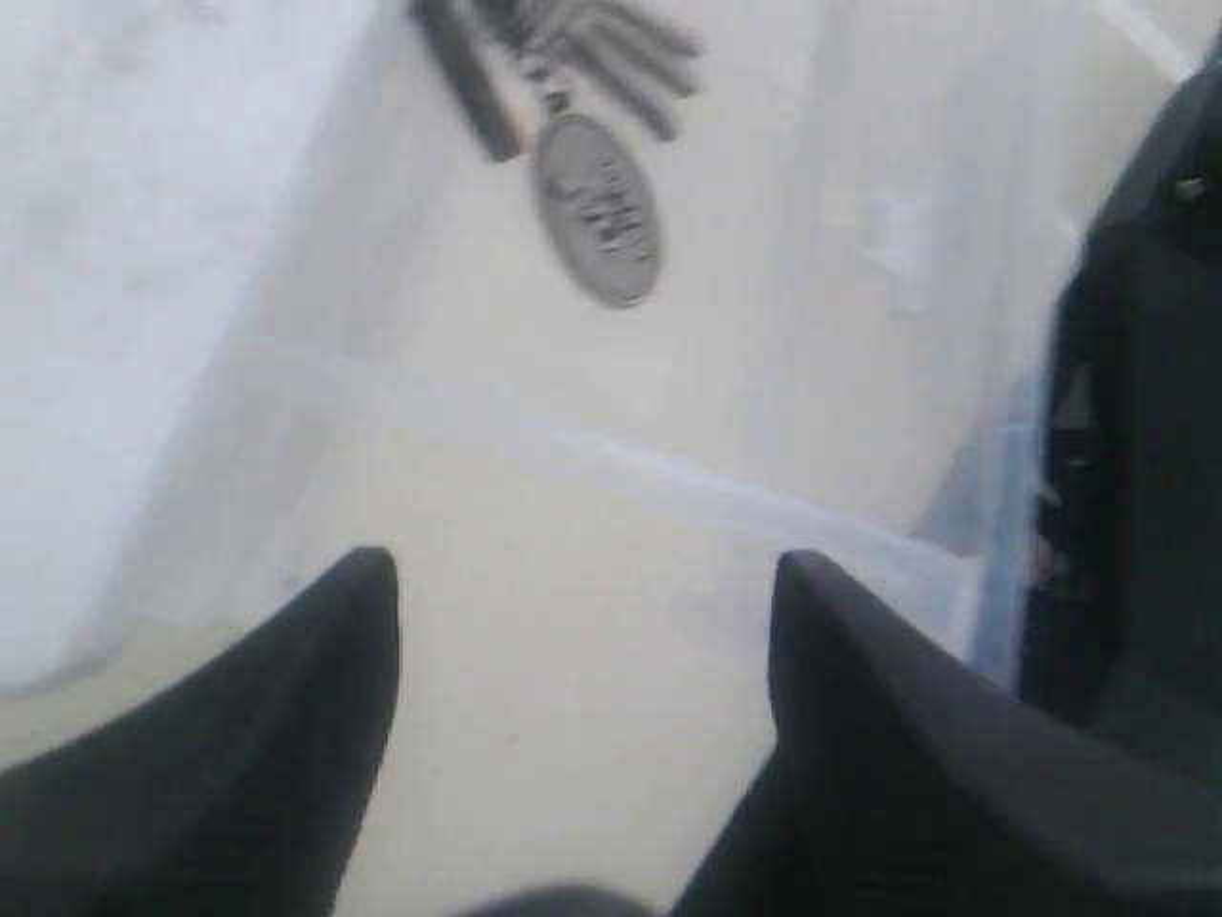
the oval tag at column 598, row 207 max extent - 7.6 cm
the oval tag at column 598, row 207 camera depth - 35.1 cm
